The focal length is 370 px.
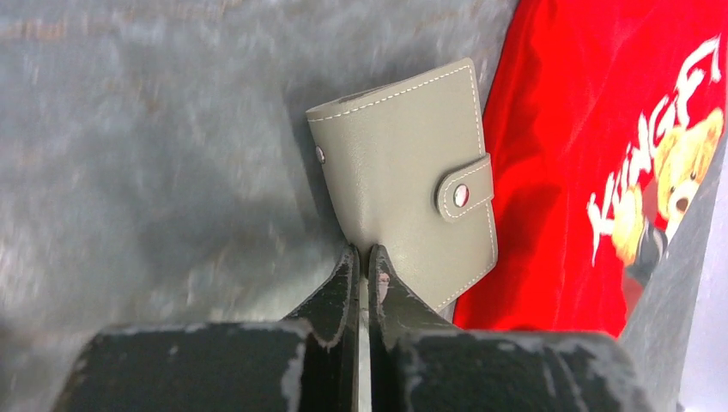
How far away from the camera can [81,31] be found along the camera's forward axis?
0.096m

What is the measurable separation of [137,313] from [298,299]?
5.5cm

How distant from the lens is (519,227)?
17.6 cm

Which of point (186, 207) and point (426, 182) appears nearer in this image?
point (186, 207)

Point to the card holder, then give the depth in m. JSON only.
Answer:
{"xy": [403, 180], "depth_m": 0.141}

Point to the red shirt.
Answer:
[584,129]

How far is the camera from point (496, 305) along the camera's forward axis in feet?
0.599

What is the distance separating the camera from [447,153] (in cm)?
15.0

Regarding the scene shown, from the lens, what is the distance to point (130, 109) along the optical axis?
0.346ft

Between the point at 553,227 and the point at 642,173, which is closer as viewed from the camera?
the point at 553,227

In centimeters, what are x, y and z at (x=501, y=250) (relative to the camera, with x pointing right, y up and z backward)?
(6.4, -2.1, -18.1)

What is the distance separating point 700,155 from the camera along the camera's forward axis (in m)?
0.364

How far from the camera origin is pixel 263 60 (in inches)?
4.87

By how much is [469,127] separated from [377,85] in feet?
0.137

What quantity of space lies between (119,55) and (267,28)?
0.044 metres

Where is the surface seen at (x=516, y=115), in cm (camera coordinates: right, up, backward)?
(6.9, 4.3, -17.4)

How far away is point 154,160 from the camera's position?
11.1cm

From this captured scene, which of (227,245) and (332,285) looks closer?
(332,285)
